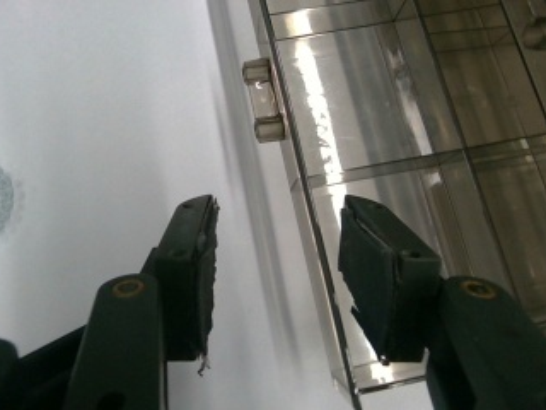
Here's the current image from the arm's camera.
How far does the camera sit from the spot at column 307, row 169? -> 19.3 cm
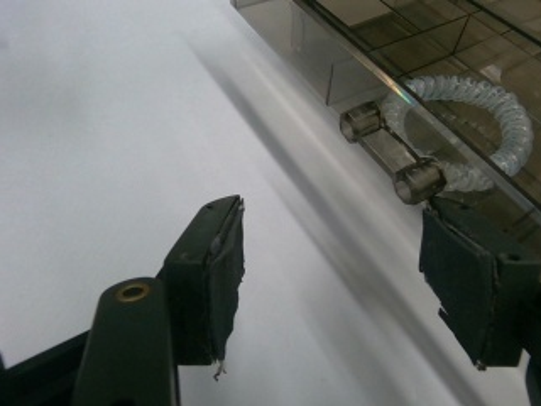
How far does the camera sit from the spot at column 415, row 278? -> 13.8 cm
